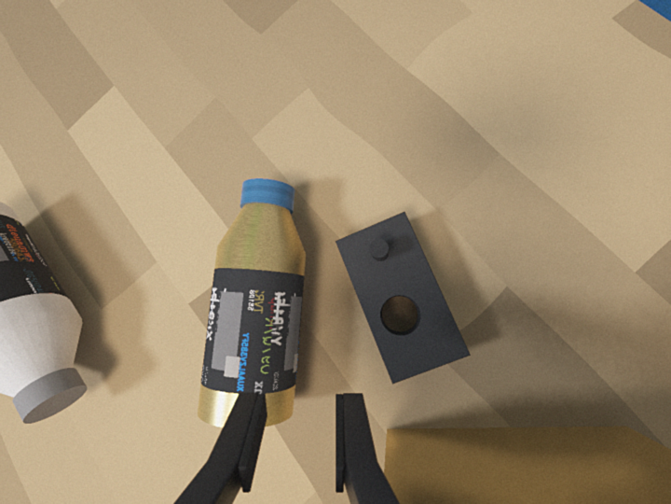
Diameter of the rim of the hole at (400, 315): 2.0 cm
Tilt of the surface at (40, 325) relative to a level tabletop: 72°
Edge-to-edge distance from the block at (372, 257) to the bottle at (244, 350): 1.8 cm
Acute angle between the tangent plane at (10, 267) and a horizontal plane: 69°
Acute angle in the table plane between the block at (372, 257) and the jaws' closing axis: 68°
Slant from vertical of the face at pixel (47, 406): 0°
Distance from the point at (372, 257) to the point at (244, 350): 7.8 cm
